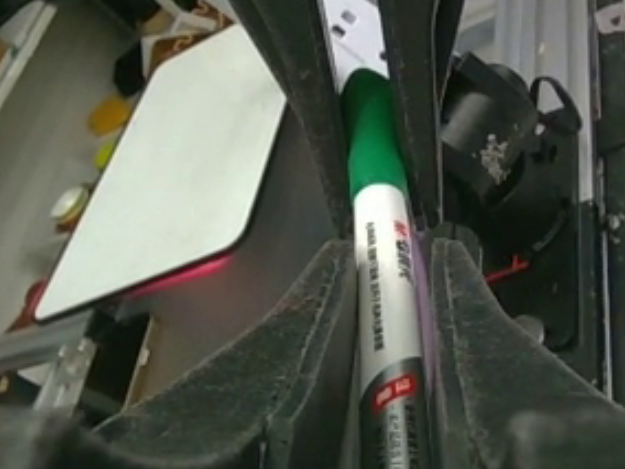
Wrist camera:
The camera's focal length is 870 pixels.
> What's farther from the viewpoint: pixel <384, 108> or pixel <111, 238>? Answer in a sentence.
Comparing pixel <111, 238> and pixel <384, 108>, the more distant object is pixel <111, 238>.
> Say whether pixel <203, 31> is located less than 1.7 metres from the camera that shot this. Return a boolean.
False
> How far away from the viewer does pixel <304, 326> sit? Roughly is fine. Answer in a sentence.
The photo places pixel <304, 326> at a depth of 0.11 metres.
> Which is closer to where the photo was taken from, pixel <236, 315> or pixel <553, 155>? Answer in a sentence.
In the comparison between pixel <236, 315> and pixel <553, 155>, the closer to the camera is pixel <553, 155>.
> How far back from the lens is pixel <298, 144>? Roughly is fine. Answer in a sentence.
From the lens, pixel <298, 144> is about 0.83 metres away.
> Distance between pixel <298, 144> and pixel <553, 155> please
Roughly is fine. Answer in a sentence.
Pixel <298, 144> and pixel <553, 155> are 0.29 metres apart.
